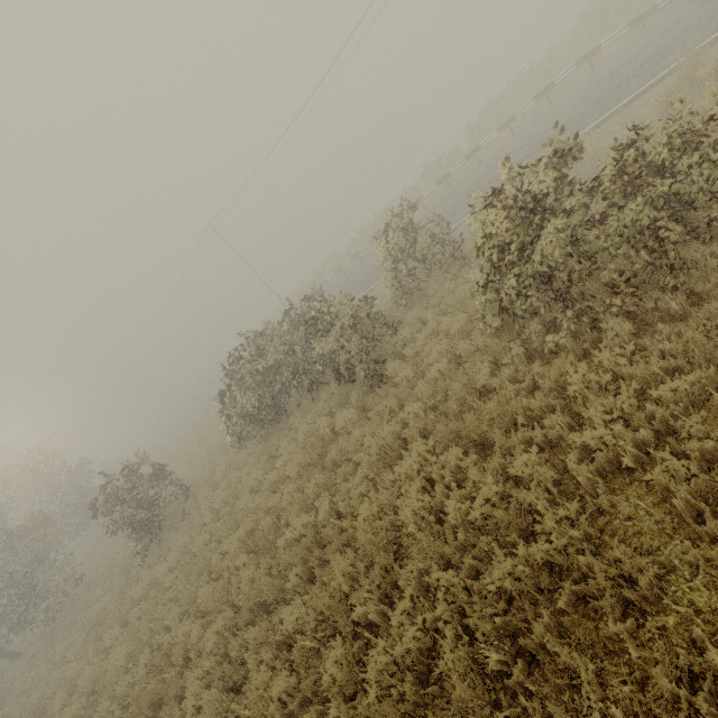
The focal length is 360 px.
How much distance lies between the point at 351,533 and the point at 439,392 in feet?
10.7

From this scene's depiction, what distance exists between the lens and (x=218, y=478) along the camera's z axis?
15125mm

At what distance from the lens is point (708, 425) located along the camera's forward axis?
4023 millimetres

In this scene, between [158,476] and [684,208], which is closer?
[684,208]

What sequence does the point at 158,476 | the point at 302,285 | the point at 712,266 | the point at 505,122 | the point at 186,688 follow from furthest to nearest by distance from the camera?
the point at 302,285, the point at 505,122, the point at 158,476, the point at 186,688, the point at 712,266

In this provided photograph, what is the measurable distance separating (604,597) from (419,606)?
2.28 meters

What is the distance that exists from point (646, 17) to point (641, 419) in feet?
66.8

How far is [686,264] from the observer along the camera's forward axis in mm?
4809

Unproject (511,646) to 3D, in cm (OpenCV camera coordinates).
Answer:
(162, 307, 383)

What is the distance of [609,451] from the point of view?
435 centimetres

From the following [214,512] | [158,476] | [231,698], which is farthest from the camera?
[158,476]

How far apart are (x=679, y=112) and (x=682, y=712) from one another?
257 inches

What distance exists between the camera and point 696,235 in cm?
584

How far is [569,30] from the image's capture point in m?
34.9

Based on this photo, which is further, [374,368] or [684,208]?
[374,368]

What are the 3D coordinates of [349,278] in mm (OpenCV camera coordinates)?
(-666, -5600, 25062)

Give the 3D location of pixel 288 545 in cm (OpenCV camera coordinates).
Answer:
(-159, 424, 814)

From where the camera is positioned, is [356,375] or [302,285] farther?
[302,285]

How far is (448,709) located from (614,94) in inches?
665

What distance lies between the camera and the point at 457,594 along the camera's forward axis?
4.33 meters

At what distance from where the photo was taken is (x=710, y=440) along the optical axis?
3615 millimetres

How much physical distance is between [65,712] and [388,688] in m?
11.9

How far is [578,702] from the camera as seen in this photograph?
9.98 ft
